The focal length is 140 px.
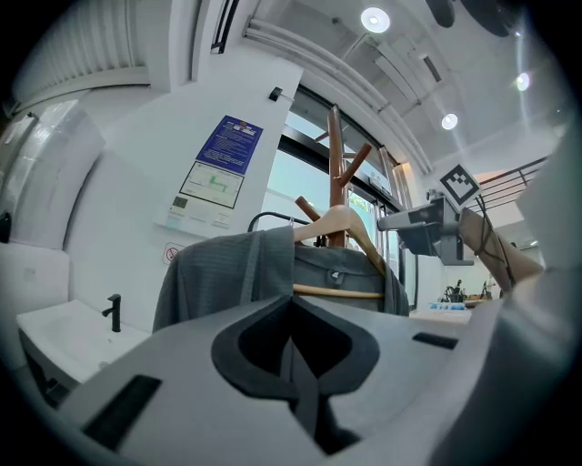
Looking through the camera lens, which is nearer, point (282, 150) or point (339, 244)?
point (339, 244)

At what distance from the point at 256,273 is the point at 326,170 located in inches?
70.08

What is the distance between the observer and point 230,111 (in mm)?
791

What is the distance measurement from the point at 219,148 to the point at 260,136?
0.314m

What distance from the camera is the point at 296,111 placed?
6.039 ft

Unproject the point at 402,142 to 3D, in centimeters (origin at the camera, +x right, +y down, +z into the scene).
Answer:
(327.4, -257.8, 293.4)

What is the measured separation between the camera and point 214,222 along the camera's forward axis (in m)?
0.628

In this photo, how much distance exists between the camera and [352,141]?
2403mm

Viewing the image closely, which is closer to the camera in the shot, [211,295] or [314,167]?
[211,295]

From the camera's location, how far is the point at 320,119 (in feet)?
6.826

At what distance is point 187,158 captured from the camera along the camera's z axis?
2.018ft

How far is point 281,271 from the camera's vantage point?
15.8 centimetres

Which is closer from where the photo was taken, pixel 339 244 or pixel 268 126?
pixel 339 244

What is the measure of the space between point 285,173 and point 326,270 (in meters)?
1.336

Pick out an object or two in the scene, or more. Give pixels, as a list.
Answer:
- hanger (336, 223)

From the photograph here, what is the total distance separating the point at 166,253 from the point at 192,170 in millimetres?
449

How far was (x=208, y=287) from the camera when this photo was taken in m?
0.130

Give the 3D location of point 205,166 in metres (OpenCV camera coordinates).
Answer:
(-0.467, -0.358, 0.652)
